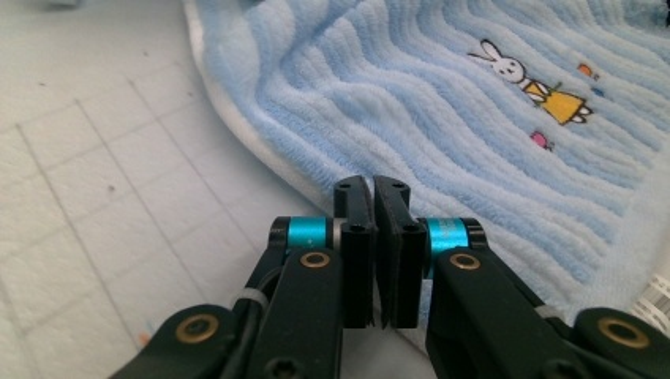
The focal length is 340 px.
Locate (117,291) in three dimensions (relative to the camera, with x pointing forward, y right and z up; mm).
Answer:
(95, -60, -29)

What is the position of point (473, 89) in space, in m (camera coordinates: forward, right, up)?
(0.151, 0.062, 0.044)

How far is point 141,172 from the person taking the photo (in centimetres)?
11.5

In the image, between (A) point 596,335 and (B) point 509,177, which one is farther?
(B) point 509,177

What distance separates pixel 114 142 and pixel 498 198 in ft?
0.454

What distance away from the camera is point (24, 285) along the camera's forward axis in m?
0.093

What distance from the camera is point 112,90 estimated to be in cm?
13.2

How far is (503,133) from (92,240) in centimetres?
15.2

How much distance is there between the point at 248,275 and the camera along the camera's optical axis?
10.2cm

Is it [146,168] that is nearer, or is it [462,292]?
[462,292]

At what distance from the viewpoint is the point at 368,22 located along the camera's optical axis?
15.5 centimetres

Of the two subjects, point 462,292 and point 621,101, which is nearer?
point 462,292

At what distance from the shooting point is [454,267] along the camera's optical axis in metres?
0.068

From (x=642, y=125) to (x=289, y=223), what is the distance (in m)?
0.173

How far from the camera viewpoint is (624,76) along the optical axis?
0.174 m

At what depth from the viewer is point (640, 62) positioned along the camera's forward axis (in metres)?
0.183

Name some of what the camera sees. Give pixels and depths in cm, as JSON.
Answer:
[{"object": "towel", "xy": [443, 103], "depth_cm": 14.4}]
